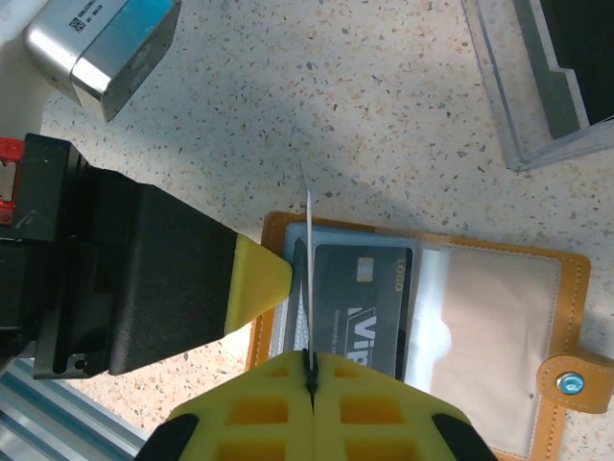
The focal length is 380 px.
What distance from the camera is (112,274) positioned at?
115 millimetres

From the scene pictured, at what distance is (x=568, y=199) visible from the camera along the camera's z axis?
171 mm

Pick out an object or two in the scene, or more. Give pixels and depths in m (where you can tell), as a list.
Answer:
- thin pale card (308,230)
- credit card (336,288): 0.180 m

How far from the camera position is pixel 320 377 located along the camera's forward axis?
0.076m

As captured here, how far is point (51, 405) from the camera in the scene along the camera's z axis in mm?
280

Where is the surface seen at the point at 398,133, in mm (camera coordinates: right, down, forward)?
(47, -53, 196)

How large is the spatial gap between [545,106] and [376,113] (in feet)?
0.256

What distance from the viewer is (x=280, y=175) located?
0.218 m

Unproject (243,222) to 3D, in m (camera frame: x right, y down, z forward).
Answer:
(-0.039, -0.007, 0.226)

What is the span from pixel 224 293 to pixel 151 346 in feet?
0.091

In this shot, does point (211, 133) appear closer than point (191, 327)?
No

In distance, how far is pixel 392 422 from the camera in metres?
0.068

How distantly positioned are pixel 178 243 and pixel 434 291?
128 mm

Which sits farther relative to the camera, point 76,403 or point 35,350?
point 76,403

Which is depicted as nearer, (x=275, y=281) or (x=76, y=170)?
(x=76, y=170)

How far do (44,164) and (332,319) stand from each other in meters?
0.131

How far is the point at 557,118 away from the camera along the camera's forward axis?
15.9cm

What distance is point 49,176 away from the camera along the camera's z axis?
0.086 metres
